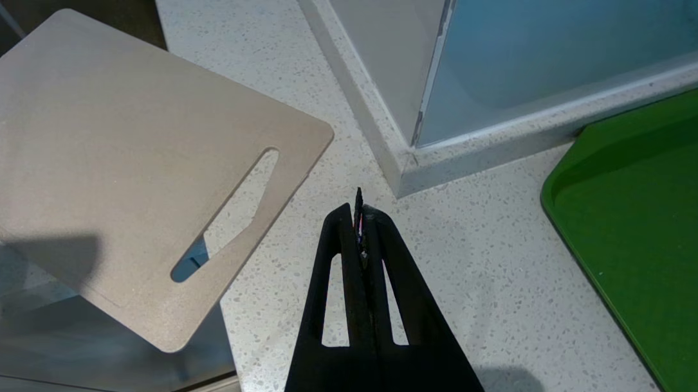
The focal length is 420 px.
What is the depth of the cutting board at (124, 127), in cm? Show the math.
Actual size ~ 24.4 cm
Edge pixels: (34, 261), (174, 56)
Size in pixels = sqrt((174 - 34)**2 + (261 - 56)**2) = 248 px
Depth = focal length * actual size / size in pixels = 420 * 24.4 / 248 = 41.3 cm
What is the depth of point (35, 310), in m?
0.382
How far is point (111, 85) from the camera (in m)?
0.422
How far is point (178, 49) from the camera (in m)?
0.446
